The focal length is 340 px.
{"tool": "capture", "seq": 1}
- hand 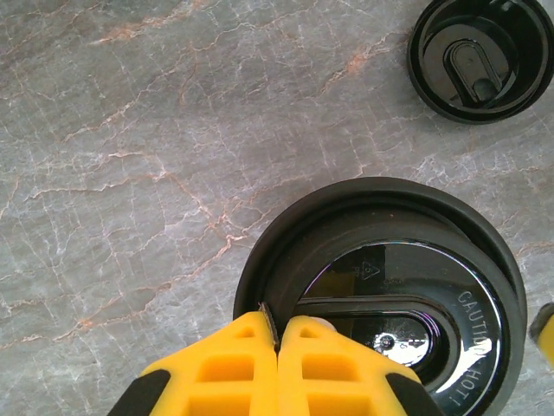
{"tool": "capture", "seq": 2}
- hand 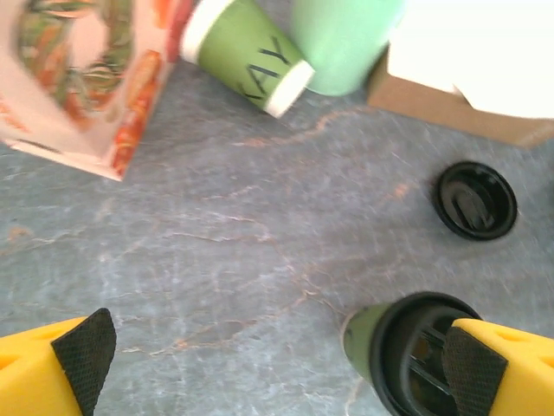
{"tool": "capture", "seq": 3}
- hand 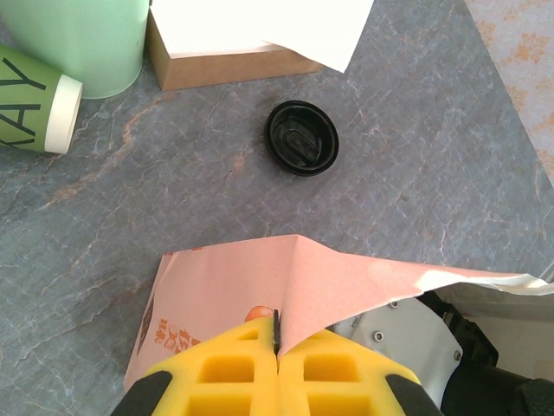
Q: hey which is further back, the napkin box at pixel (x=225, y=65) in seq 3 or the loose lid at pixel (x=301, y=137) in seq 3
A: The loose lid.
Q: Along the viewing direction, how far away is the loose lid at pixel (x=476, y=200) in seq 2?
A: Roughly 37.6 centimetres.
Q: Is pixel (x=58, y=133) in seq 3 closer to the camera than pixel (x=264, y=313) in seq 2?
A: Yes.
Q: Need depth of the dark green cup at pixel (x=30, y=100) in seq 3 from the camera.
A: Roughly 23.7 centimetres.
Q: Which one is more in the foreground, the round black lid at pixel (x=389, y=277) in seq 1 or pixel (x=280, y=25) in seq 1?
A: The round black lid at pixel (x=389, y=277) in seq 1.
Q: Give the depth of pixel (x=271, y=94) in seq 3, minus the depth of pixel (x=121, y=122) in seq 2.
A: 11.9 centimetres.
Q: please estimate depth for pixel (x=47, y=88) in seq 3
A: Roughly 24.3 centimetres.
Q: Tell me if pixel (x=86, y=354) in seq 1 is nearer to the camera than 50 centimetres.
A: Yes.
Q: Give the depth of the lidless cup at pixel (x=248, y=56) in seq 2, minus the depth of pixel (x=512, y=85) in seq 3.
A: -35.9 centimetres.
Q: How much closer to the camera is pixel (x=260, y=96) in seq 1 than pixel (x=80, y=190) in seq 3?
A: 6.1 centimetres.
